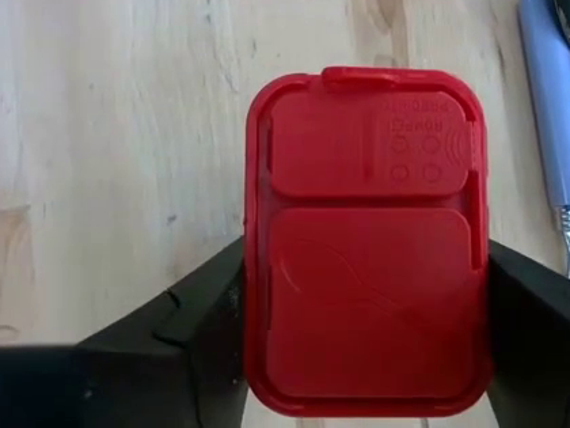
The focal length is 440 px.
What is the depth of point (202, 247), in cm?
16.2
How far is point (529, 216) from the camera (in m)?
0.16
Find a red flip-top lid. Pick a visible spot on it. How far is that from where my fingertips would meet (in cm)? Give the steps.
Where the fingertips would meet: at (367, 254), depth: about 10.9 cm
Red flip-top lid: at (367, 219), depth: about 8.1 cm
Ahead = object depth - fingertip depth = 8.1 - 10.9 = -2.8 cm
Right of the fingertips: about -0.3 cm
Down from the fingertips: about -1.1 cm
Straight-line distance = sqrt(ahead^2 + right^2 + down^2) = sqrt((-2.8)^2 + (-0.3)^2 + (-1.1)^2) = 3.0 cm
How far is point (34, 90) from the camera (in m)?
0.17
